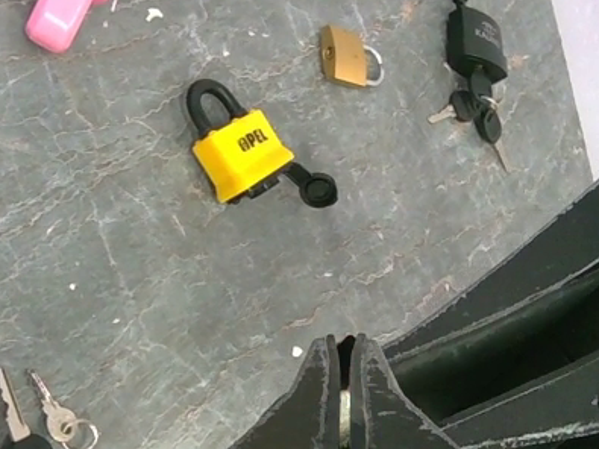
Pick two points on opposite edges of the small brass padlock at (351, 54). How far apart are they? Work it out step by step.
True size ≈ 3.7 cm
Edges: (351, 32), (351, 85)
Apparent size = 85 - 32 = 53 px
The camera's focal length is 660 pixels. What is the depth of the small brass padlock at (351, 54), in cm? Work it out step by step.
Distance = focal length * true size / apparent size = 660 * 3.7 / 53 = 46.1 cm
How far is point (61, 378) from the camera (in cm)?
29.1
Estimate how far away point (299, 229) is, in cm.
40.3
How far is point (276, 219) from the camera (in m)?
0.393
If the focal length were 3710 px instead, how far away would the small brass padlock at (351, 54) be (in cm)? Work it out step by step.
Distance = focal length * true size / apparent size = 3710 * 3.7 / 53 = 259.0 cm
